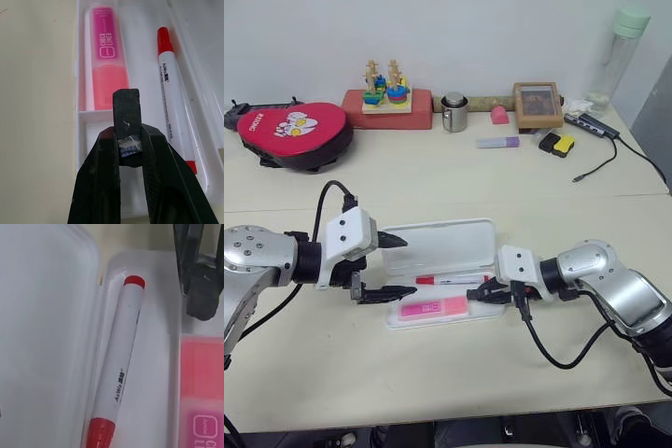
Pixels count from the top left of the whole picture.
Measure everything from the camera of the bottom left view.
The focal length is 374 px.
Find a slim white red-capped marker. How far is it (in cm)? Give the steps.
Position in the image: (111, 381)
Edges: (100, 378), (124, 384)
Apparent size = sqrt((124 - 100)^2 + (384 - 378)^2) = 25 px
Actual size: about 1.4 cm
Depth = focal length * actual size / apparent size = 374 * 1.4 / 25 = 20.9 cm
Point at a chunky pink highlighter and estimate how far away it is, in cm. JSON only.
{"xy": [205, 441], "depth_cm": 18.4}
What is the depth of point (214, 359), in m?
0.206
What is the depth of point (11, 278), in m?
0.184
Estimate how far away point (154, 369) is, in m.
0.211
